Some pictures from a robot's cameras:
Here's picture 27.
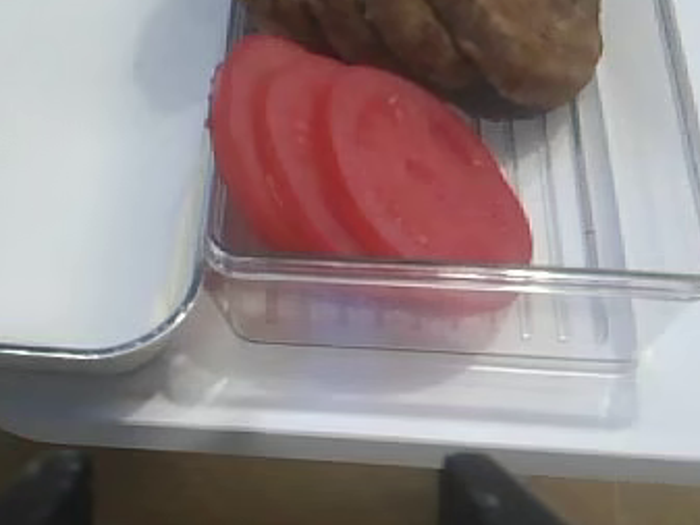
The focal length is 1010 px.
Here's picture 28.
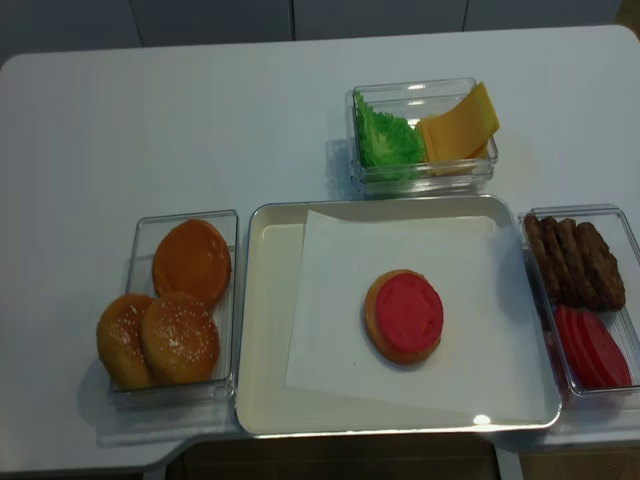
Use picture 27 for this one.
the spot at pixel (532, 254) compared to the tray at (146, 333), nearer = The tray at (146, 333)
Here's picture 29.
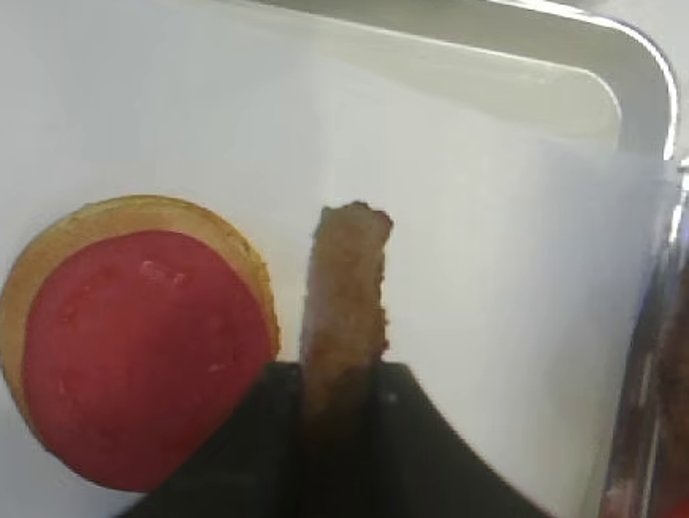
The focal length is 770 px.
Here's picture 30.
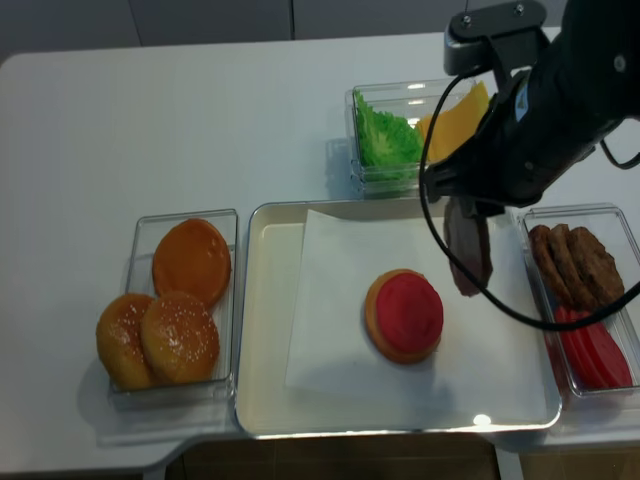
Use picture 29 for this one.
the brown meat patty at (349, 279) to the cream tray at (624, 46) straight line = 7.5 in
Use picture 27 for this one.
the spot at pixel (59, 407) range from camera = 11.2 in
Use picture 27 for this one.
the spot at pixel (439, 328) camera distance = 11.4 in
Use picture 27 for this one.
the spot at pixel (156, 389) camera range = 11.3 in
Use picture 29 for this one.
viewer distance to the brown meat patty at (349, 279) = 4.7 in
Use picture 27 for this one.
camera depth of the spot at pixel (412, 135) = 12.0 in
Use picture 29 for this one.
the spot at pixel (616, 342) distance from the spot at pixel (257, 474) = 8.6 in
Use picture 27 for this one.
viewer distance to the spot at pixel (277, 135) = 10.6 in
